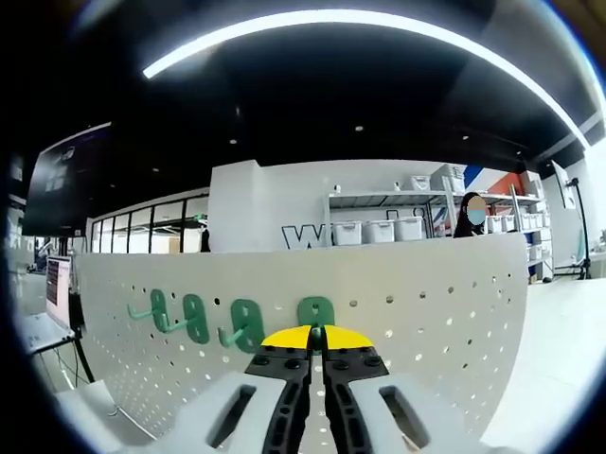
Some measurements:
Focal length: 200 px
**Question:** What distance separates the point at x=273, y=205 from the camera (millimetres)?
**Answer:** That's 2721 millimetres.

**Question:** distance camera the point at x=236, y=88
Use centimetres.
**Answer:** That's 152.7 centimetres.

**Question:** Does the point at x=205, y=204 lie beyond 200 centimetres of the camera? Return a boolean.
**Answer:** true

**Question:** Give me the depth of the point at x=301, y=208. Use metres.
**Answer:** Depth: 2.697 metres.

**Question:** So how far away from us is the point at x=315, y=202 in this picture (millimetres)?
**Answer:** Depth: 2698 millimetres.

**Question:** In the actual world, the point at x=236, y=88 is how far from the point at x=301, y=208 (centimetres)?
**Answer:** Approximately 174.6 centimetres.

